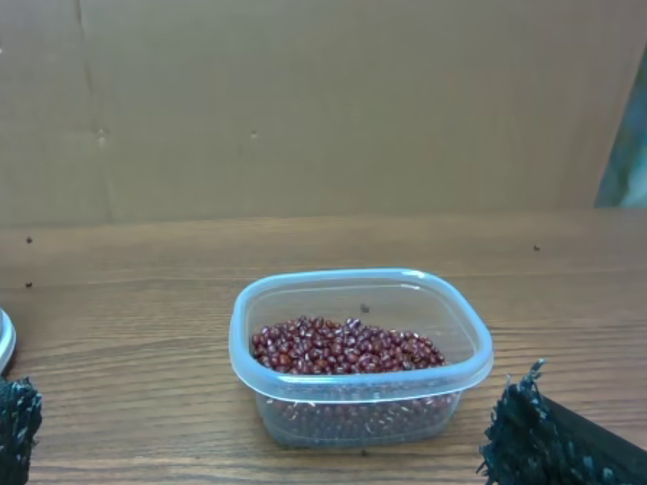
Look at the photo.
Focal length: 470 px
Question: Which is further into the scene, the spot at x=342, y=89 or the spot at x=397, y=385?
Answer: The farther one is the spot at x=342, y=89.

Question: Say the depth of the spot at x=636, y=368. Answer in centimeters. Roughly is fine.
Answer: Depth: 39 centimetres.

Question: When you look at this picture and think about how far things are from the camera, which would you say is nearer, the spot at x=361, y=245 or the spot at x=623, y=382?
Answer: Should be the spot at x=623, y=382.

